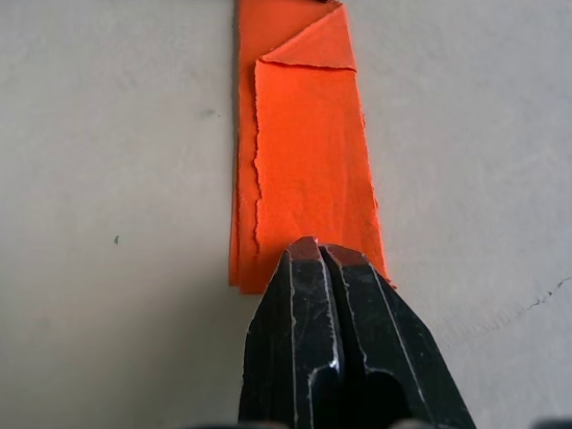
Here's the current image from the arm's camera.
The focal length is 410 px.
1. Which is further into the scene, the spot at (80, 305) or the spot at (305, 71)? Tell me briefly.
Probably the spot at (305, 71).
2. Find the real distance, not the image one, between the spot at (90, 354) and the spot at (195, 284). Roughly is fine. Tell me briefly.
Best guess: 3 cm.
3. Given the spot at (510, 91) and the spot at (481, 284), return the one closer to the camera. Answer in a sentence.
It looks like the spot at (481, 284) is nearer.
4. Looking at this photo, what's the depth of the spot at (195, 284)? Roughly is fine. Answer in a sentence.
I'd say 11 cm.
